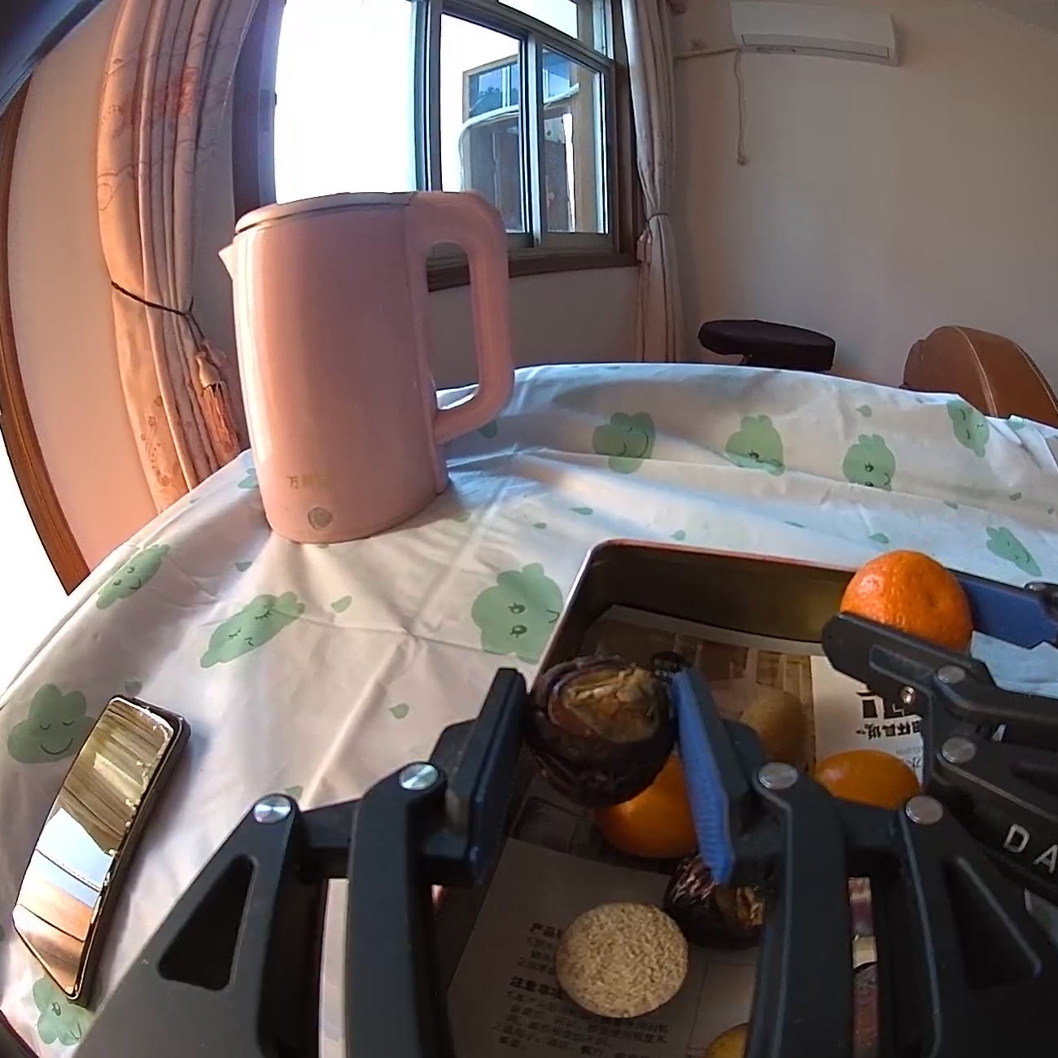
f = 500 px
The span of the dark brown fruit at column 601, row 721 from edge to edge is 3.3 cm.
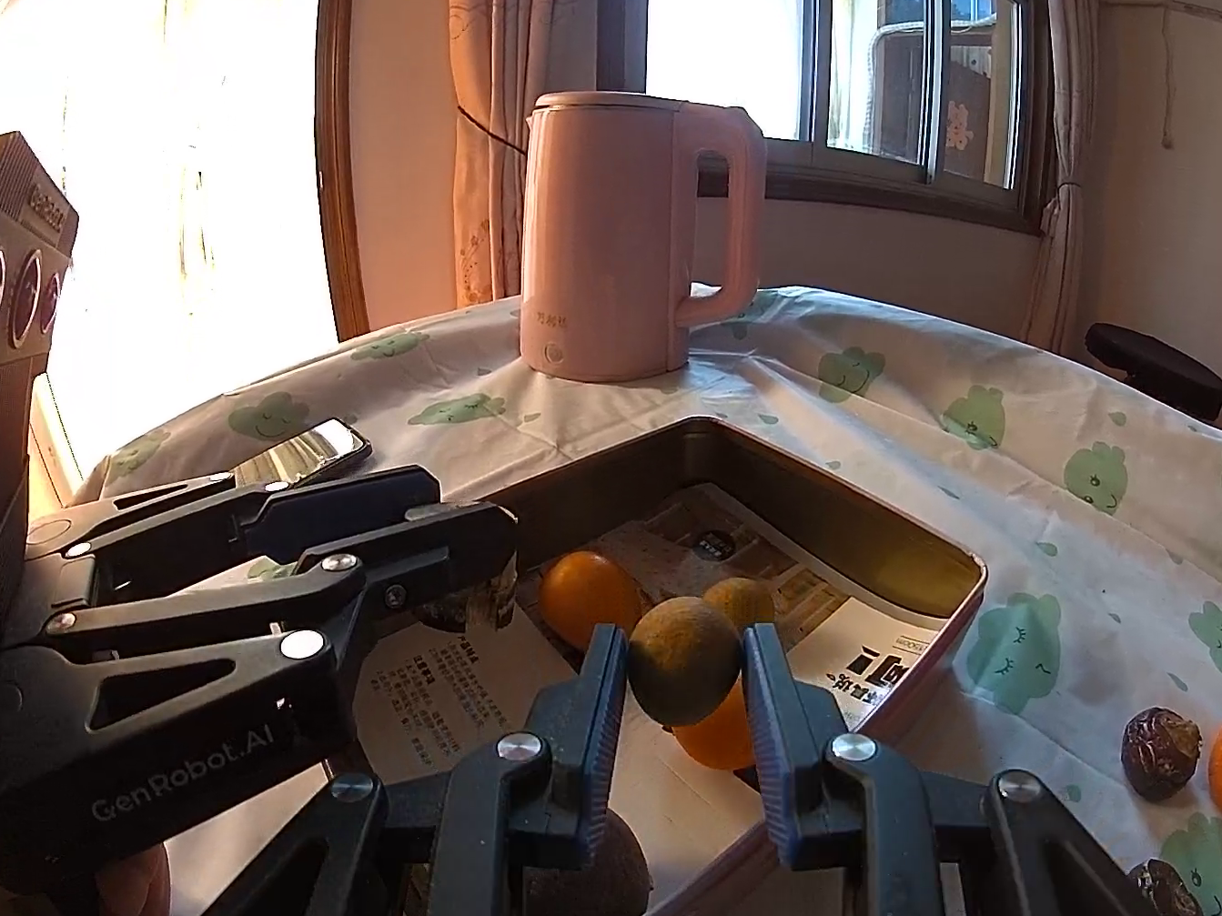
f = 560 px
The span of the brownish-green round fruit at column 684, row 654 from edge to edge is 2.6 cm.
